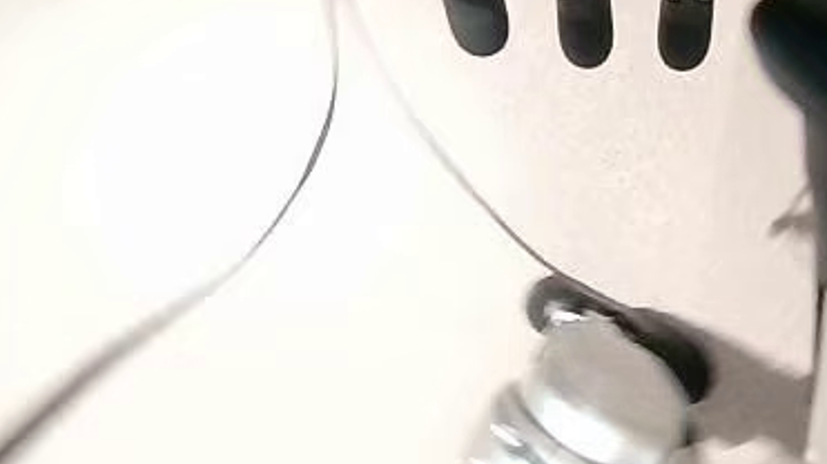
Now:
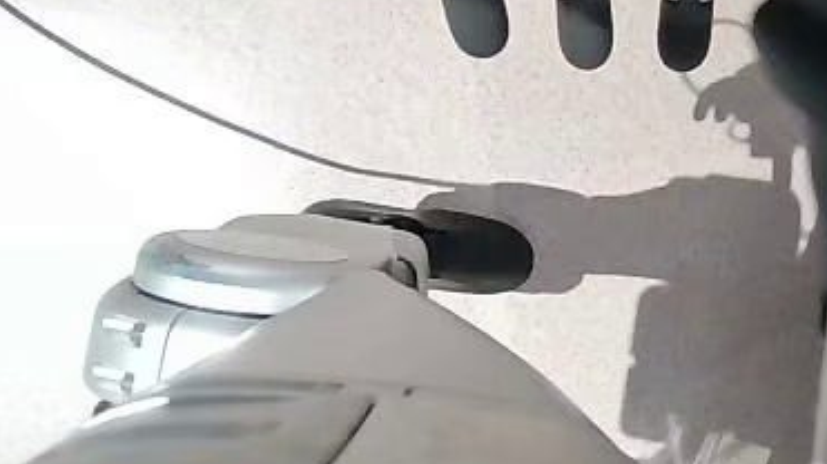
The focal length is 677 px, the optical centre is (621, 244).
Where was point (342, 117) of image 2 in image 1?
[607, 207]
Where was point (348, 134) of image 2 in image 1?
[607, 223]
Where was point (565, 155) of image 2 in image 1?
[783, 289]
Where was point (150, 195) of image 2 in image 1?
[445, 232]
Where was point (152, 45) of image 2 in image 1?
[486, 116]
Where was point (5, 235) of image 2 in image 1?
[334, 234]
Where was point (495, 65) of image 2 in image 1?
[745, 195]
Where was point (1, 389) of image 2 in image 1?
[287, 355]
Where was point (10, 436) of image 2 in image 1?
[279, 395]
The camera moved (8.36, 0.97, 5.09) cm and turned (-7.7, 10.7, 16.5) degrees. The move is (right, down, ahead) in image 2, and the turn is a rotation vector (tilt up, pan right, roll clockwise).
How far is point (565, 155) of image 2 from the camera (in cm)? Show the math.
Same point in image 1: (783, 289)
Lens distortion: small
Without the rotation = (783, 289) rotated by (7.7, -10.7, -16.5) degrees = (648, 170)
Disparity in x = 648 - 565 = 83 px
Pixels from centre = 648 - 621 = 27 px
Depth = (focal length · move right - pixels from centre · move ahead) / disparity = (677 · 8.36 - 27 · 5.09) / 83 = (5659.72 - 137.43) / 83 = 5522.29 / 83 = 66.5 cm
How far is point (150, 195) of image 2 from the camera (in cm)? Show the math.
Same point in image 1: (445, 232)
Lens distortion: too large to triangulate
Estimated depth ≈ 54.9 cm
